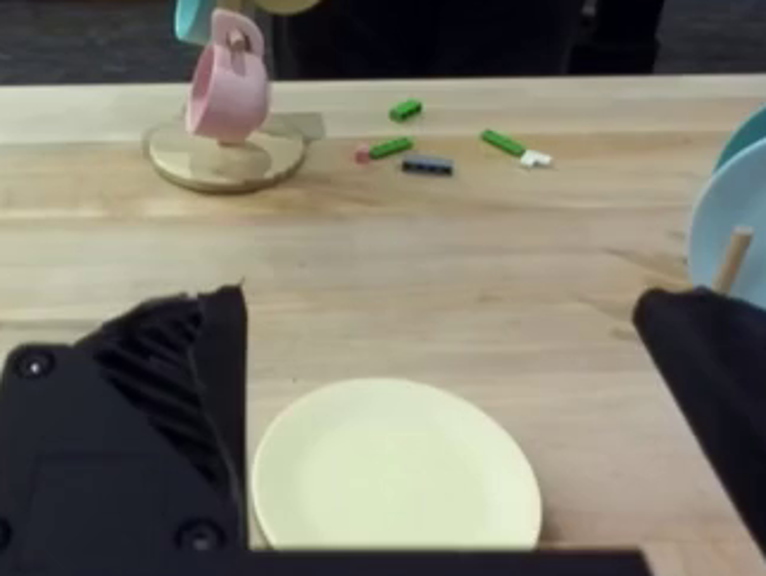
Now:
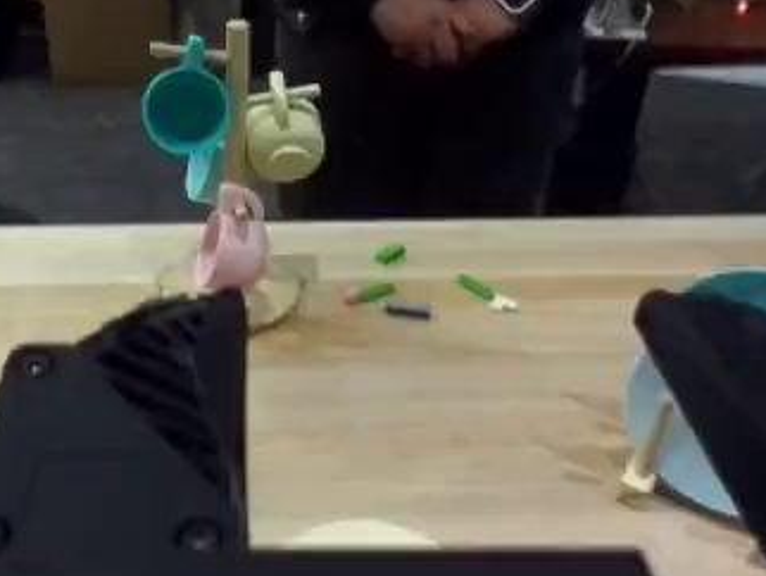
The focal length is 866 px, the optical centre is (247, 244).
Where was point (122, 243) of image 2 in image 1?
[104, 103]
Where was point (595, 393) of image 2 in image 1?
[641, 249]
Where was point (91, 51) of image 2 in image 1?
out of view
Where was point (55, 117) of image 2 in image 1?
[46, 32]
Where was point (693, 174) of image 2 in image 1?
hidden
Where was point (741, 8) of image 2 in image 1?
out of view
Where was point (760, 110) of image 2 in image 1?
out of view
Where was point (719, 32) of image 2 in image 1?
out of view
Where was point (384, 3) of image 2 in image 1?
out of view
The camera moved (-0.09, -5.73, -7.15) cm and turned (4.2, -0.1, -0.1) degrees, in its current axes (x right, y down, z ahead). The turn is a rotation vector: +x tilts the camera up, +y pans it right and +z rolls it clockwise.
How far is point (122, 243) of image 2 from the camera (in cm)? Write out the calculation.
Same point in image 1: (104, 103)
Lens distortion: small
Corrected for the turn = (104, 103) rotated by (-4.2, 0.1, 0.1) degrees = (107, 167)
Parallax in y = 167 - 243 = -76 px
Pixels from centre = 167 - 244 = -77 px
Depth = (focal length * move down - pixels from centre * move ahead) / parallax = (866 * (-5.73) - (-77) * (-7.15)) / (-76) = (-4962.18 - 550.55) / (-76) = -5512.73 / (-76) = 72.5 cm
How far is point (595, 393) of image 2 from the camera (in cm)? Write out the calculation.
Same point in image 1: (641, 249)
Lens distortion: small
Corrected for the turn = (641, 249) rotated by (-4.2, 0.1, 0.1) degrees = (644, 313)
Parallax in y = 313 - 393 = -80 px
Pixels from centre = 313 - 244 = 69 px
Depth = (focal length * move down - pixels from centre * move ahead) / parallax = (866 * (-5.73) - 69 * (-7.15)) / (-80) = (-4962.18 - (-493.35)) / (-80) = -4468.83 / (-80) = 55.9 cm
